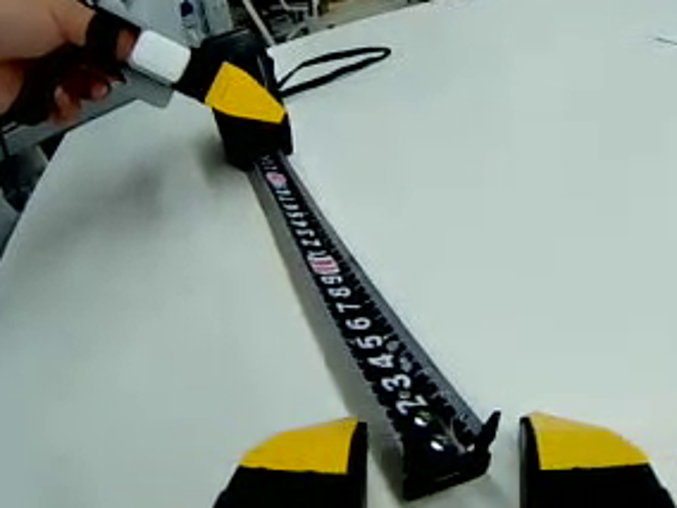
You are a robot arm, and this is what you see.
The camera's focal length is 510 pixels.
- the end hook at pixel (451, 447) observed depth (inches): 4.5
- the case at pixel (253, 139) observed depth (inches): 12.1
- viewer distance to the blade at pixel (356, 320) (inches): 6.5
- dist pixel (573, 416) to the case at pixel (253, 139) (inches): 9.7
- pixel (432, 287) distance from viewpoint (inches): 7.3
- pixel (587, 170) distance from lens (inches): 8.5
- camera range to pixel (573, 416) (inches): 4.9
